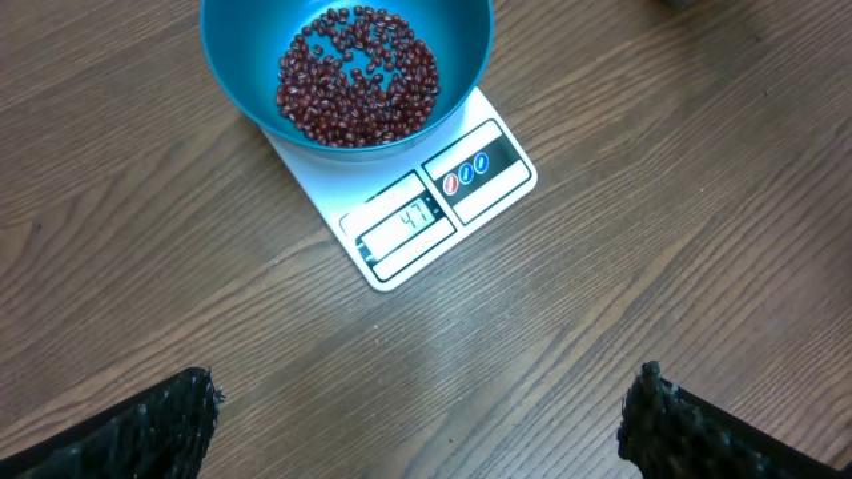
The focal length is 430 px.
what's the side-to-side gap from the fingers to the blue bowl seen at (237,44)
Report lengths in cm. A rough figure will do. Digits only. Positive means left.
12
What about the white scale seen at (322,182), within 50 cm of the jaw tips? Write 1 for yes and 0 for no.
1
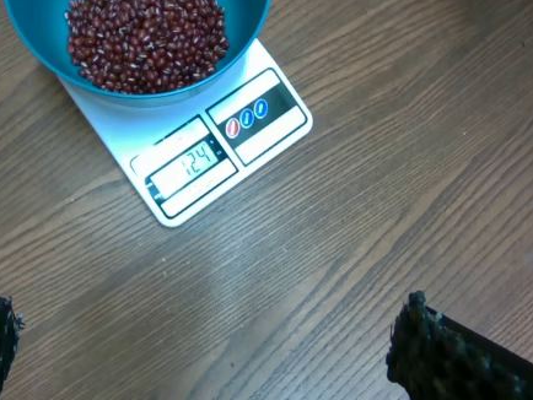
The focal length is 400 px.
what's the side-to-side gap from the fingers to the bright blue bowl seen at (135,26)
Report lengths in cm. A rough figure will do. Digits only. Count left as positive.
5
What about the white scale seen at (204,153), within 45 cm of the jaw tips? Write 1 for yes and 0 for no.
1
